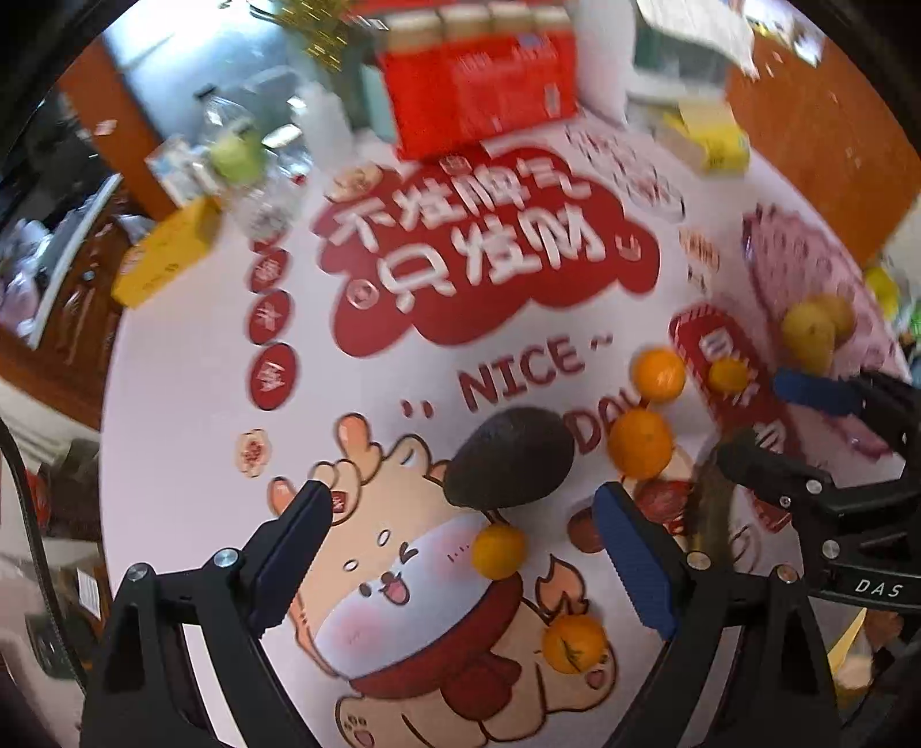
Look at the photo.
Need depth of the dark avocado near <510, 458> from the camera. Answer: That's 19 cm.
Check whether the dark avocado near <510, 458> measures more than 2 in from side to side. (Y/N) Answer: Y.
